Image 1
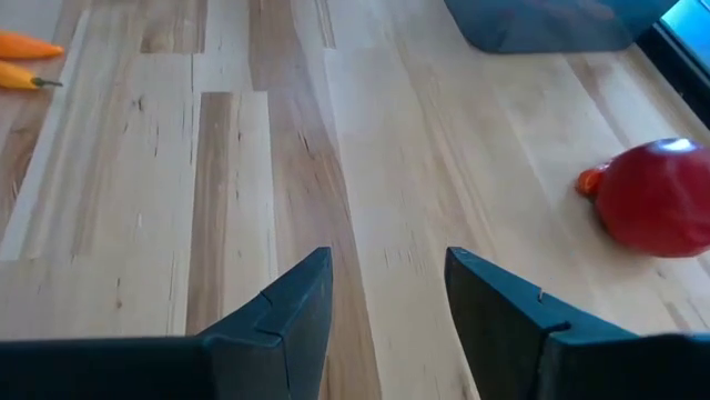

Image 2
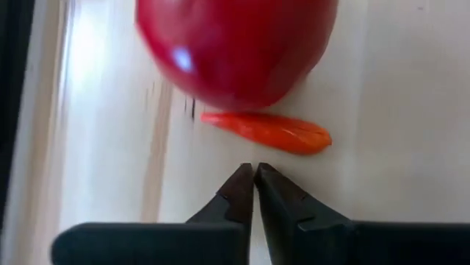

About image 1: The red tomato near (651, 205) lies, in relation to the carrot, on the right side of it in the image.
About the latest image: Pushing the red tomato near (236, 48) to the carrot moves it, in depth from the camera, farther
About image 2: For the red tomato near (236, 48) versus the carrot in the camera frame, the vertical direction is up.
